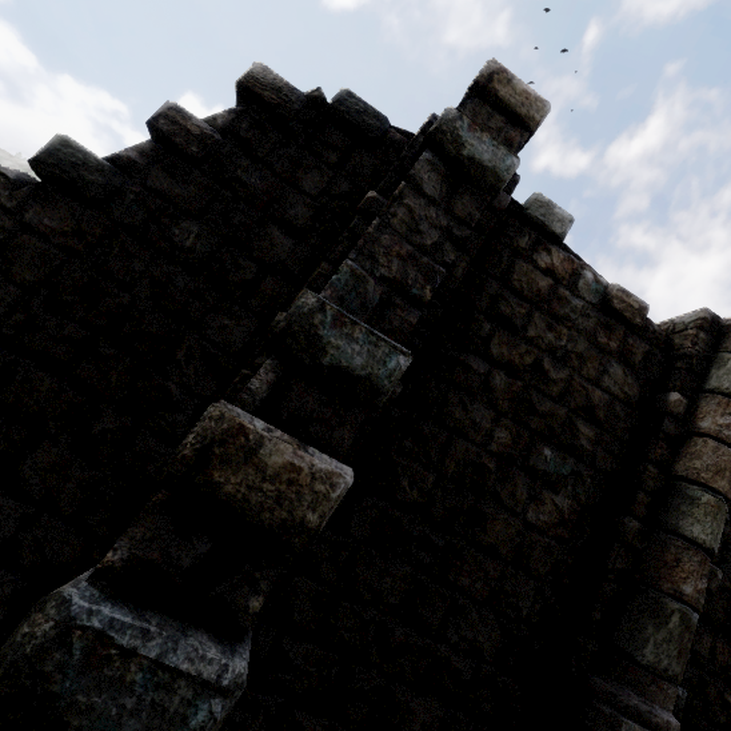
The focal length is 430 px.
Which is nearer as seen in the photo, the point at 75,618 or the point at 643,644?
the point at 75,618

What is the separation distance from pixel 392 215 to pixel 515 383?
2448mm

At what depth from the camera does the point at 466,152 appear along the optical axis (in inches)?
151

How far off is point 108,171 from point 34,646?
4.05 meters

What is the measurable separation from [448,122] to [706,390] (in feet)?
14.4

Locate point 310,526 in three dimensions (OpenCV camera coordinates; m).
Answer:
(-0.27, 0.79, 2.07)

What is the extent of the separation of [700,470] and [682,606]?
1.46 meters

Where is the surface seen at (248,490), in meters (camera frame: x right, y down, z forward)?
(-0.55, 0.59, 2.04)

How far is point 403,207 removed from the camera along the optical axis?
3631 millimetres

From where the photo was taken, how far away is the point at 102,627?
1650 millimetres

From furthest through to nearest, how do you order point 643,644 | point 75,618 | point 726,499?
point 726,499 > point 643,644 > point 75,618

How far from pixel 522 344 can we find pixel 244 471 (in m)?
3.87

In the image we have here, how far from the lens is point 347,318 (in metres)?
2.84

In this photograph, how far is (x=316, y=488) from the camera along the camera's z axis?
6.94 feet

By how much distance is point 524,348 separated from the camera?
4971 millimetres

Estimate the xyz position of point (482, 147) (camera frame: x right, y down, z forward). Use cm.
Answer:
(106, -198, 390)

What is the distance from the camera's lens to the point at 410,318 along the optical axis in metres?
3.40

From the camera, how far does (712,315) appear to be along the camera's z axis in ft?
17.6

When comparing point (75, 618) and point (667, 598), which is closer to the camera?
point (75, 618)

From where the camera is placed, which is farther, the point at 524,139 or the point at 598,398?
the point at 598,398

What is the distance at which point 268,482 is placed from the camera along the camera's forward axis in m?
2.07

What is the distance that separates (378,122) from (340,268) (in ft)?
8.90

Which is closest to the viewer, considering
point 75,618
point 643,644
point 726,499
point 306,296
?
point 75,618
